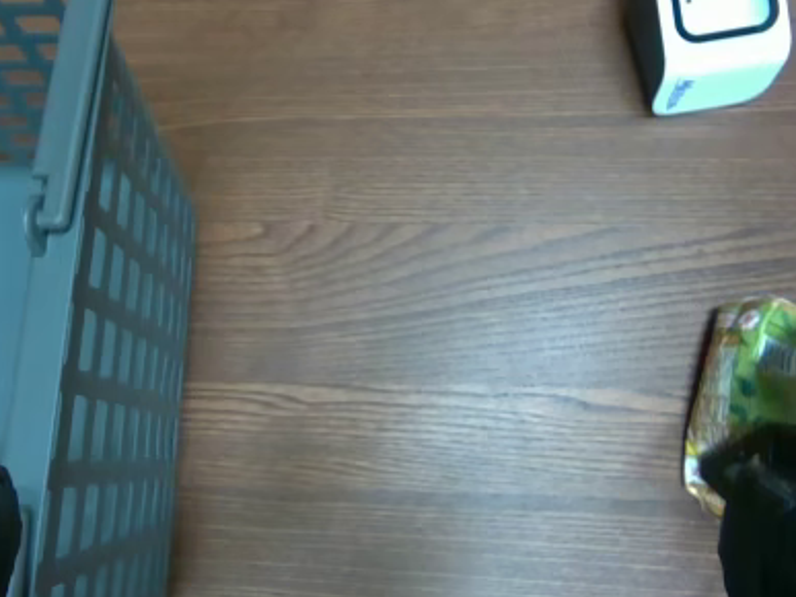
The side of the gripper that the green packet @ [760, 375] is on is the right.
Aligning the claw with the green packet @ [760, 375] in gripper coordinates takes 25.4 centimeters right and 17.5 centimeters down.
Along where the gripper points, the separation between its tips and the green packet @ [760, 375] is 27.9 centimeters.
